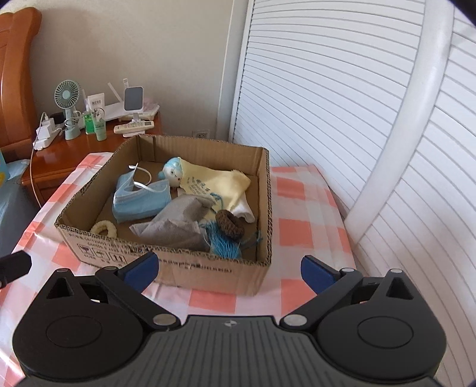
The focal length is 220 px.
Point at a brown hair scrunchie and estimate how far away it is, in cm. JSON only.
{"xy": [228, 223], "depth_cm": 25.8}
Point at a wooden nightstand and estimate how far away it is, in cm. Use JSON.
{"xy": [53, 163], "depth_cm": 49.3}
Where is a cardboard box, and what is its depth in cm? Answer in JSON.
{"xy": [189, 269], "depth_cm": 21.3}
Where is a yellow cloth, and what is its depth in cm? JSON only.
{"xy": [199, 180], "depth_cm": 37.0}
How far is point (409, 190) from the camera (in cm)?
24.2
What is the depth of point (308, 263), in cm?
13.2
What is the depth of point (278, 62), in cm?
55.2
